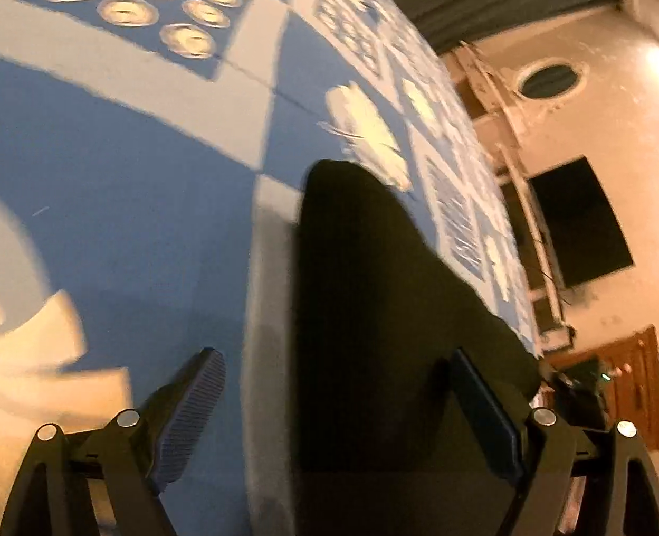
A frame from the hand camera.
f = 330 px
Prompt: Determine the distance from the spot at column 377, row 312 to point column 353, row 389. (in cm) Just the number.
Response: 3.2

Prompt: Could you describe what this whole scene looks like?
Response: A dark piece of cloth lies on a patterned fabric surface, with the two jaws of a gripper reaching in from the bottom of the view. The room is tilted in the picture, and in the background there are pale walls, a dark rectangular panel that looks like a screen, and some wooden furniture.

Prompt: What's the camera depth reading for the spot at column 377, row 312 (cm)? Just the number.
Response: 12.9

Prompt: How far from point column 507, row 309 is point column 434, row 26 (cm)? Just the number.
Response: 302.7

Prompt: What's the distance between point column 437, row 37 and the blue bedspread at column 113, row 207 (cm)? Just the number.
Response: 342.1

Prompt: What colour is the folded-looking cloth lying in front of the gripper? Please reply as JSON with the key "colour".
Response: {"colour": "black"}

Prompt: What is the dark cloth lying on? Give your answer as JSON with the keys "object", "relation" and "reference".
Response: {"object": "dark cloth", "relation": "on", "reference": "blue patterned bedspread"}

